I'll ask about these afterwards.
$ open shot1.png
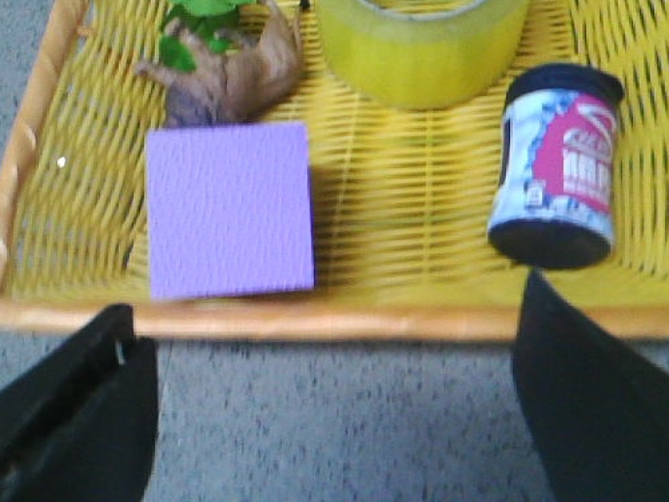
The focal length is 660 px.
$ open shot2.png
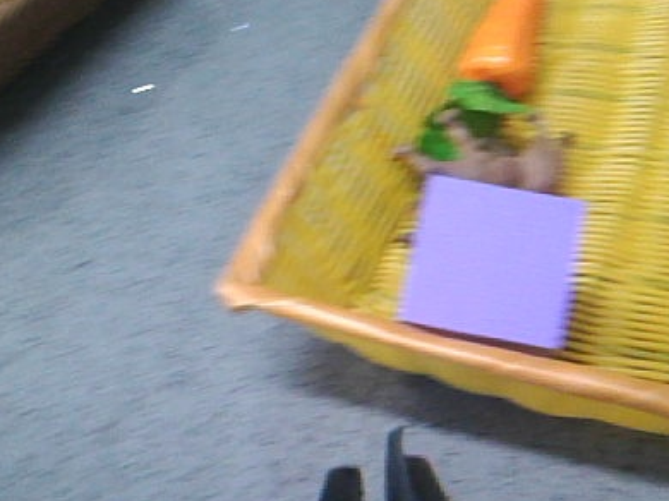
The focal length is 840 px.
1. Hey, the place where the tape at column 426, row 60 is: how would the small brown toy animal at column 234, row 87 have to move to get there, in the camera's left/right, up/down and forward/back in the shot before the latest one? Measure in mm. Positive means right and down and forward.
(91, -11, -13)
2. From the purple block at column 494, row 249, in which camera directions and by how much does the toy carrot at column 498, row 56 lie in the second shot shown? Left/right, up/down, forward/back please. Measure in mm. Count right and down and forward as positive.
(23, -113, 141)
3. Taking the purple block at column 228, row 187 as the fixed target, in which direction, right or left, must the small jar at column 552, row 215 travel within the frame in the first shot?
left
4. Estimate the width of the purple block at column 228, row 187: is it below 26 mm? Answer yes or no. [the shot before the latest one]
No
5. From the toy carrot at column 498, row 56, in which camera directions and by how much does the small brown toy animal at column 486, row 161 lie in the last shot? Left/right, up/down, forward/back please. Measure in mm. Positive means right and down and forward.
(-14, 66, -53)
